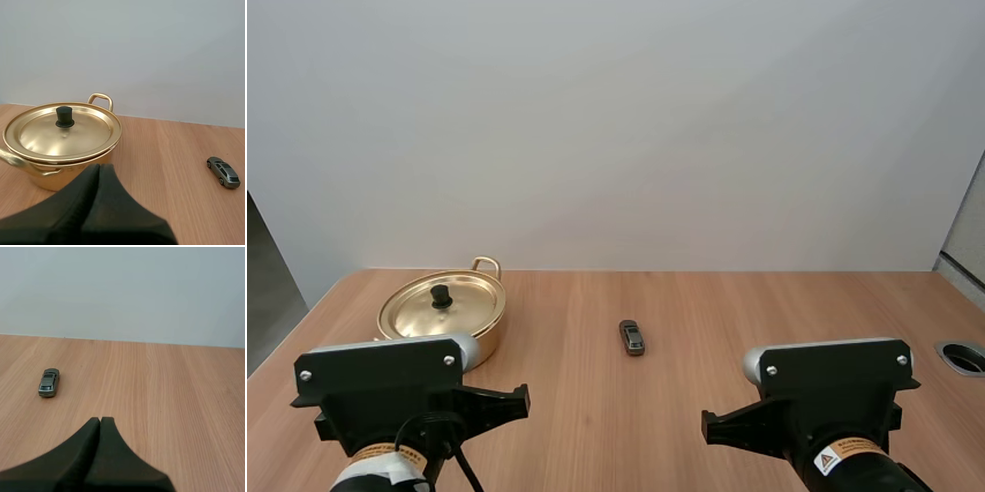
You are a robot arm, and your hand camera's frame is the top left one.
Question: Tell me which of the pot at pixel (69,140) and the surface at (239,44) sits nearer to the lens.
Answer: The pot at pixel (69,140), I think.

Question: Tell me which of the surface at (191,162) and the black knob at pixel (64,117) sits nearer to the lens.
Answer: The black knob at pixel (64,117), I think.

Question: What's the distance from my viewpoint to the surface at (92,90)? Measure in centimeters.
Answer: Somewhere near 47.7 cm.

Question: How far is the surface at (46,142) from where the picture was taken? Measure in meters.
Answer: Around 0.257 m.

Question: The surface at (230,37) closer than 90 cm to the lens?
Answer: Yep.

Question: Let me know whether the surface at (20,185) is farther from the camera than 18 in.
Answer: Nope.

